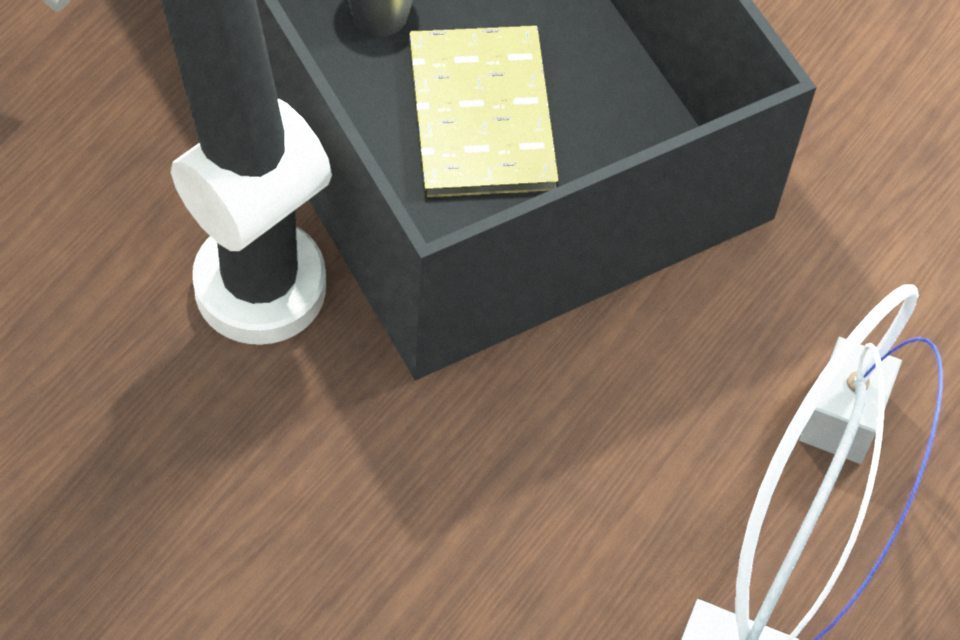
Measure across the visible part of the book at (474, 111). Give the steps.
Physical size: about 13.2 cm
Edges: (417, 117), (547, 104)
Size in pixels = sqrt((547 - 417)^2 + (117 - 104)^2) = 131 px
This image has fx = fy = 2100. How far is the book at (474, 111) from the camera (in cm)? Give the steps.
Distance from the camera = focal length * physical size / size in pixels = 2100 * 13.2 / 131 = 211.6 cm
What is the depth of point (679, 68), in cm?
210.2
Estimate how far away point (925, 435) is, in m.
1.957
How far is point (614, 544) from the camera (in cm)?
188.6
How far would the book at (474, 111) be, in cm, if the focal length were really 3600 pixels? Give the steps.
Distance from the camera = focal length * physical size / size in pixels = 3600 * 13.2 / 131 = 362.7 cm
